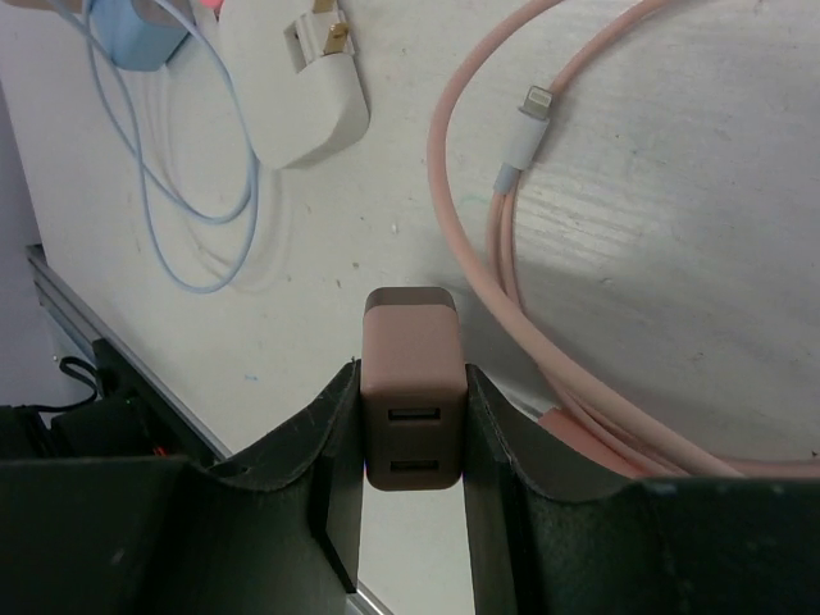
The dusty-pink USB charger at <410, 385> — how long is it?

2.2 inches end to end.

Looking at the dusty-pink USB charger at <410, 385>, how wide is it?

1.0 inches wide.

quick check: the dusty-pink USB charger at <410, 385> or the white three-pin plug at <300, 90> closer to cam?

The dusty-pink USB charger, it seems.

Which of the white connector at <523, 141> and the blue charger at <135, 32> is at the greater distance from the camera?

That's the blue charger.

